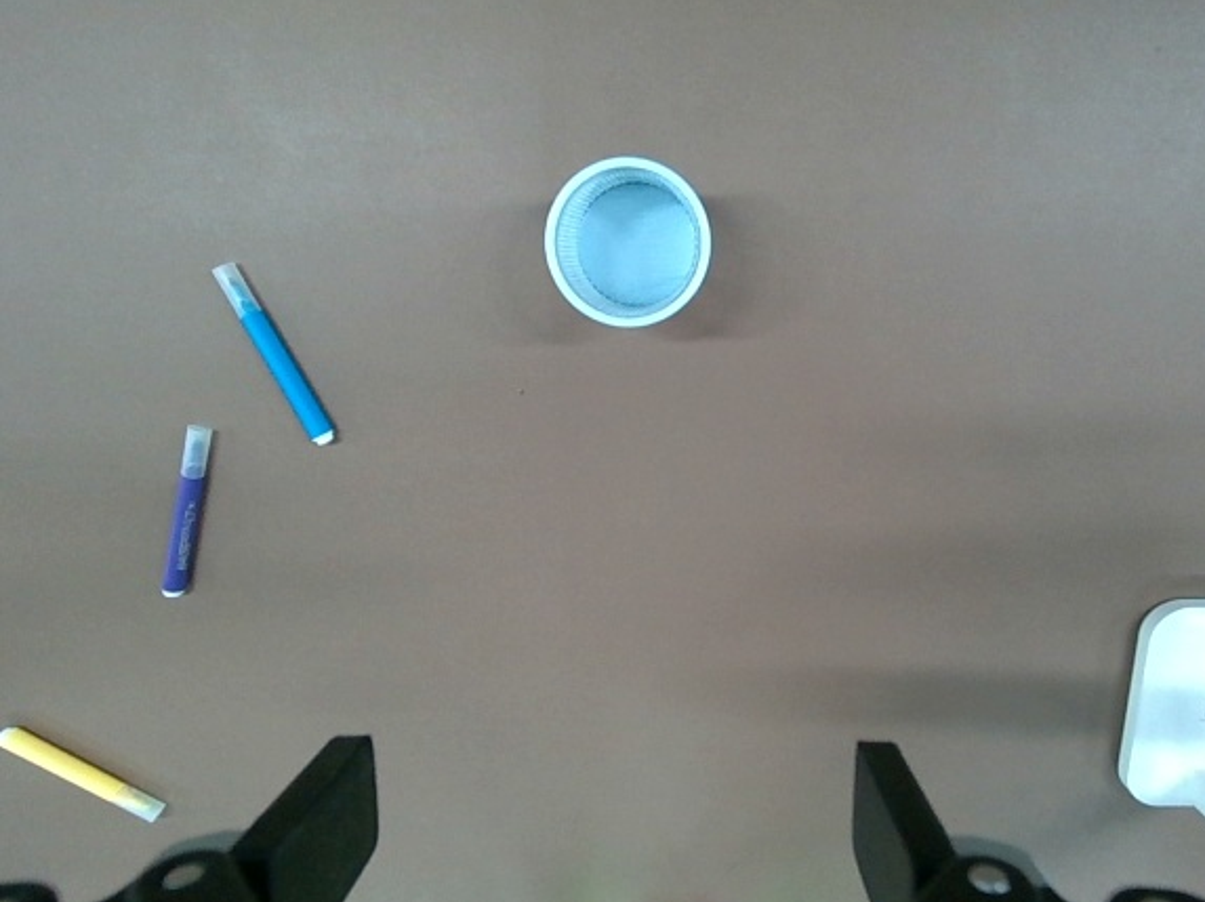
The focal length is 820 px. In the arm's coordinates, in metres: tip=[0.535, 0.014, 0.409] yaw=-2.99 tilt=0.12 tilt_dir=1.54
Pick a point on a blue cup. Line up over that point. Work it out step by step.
Blue cup: at (627, 226)
Where the gripper would land: (668, 414)
Error right in the image ~ -0.025 m
Error up in the image ~ 0.126 m
Image right, in the arm's axes = (cos(yaw), sin(yaw)) = (cos(-2.99), sin(-2.99)) = (-0.989, -0.151)
Image up, in the arm's axes = (-sin(yaw), cos(yaw)) = (0.151, -0.989)
Move = error right * image right + error up * image up = -0.025 * (-0.989, -0.151) + 0.126 * (0.151, -0.989) = (0.044, -0.121) m
Goal = tip + move = (0.535, 0.014) + (0.044, -0.121) = (0.579, -0.107) m
Length of the move = sqrt(0.044**2 + (-0.121)**2) = 0.129 m
Lined up already (within 0.02 m)? 0.129 >= 0.02, so no
